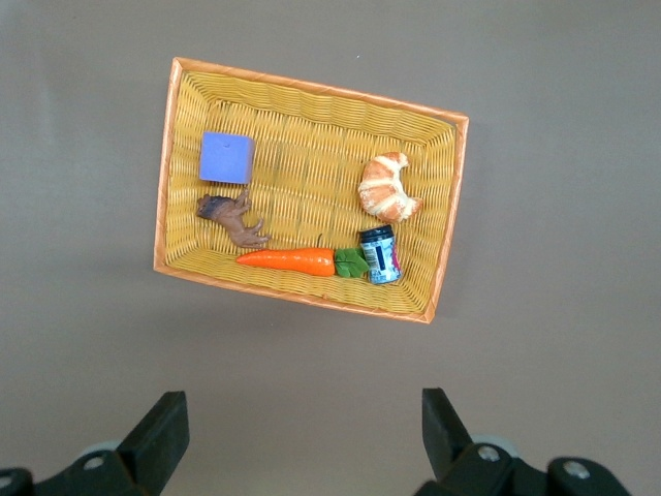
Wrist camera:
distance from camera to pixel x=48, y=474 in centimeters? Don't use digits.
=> Sixty-one centimetres
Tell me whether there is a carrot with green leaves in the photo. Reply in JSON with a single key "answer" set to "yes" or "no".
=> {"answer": "yes"}
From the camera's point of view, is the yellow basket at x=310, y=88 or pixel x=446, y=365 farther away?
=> Pixel x=446, y=365
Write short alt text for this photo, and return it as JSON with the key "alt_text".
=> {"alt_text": "Overhead view of a wicker basket on a grey surface holding several small items, with black gripper fingers at the bottom edge."}
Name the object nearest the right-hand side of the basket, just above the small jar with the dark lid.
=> A croissant
